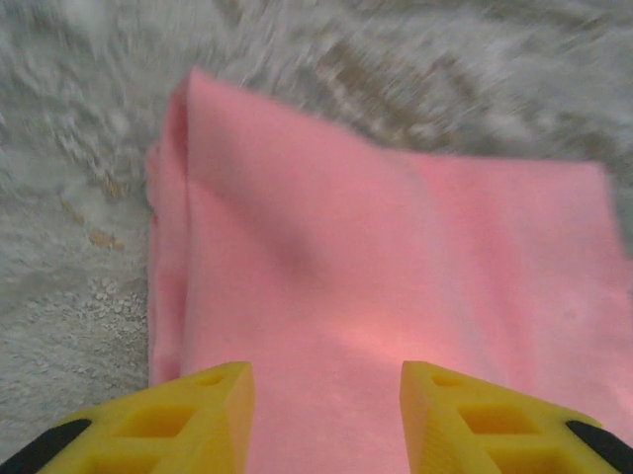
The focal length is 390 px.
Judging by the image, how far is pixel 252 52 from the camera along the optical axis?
171 mm

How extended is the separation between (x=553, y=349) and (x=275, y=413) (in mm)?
150

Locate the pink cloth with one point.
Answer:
(396, 257)

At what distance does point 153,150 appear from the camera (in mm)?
151

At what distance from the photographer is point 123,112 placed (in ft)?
0.488

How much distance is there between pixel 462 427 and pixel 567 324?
0.594 feet

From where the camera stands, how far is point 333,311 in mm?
148

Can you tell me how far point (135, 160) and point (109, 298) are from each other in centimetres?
5.3

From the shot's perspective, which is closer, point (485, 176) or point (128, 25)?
point (128, 25)

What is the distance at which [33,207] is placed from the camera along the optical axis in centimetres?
13.4

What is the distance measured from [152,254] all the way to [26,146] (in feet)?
0.187

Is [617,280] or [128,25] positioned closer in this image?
[128,25]

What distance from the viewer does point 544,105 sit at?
238mm

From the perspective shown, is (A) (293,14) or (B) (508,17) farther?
(B) (508,17)

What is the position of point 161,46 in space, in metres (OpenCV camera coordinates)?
(-0.065, -0.078, 0.157)

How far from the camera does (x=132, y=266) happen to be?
0.471 ft

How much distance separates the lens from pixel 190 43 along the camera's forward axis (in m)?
0.161

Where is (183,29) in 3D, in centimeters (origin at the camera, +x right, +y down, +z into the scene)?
(-5.8, -8.7, 16.1)
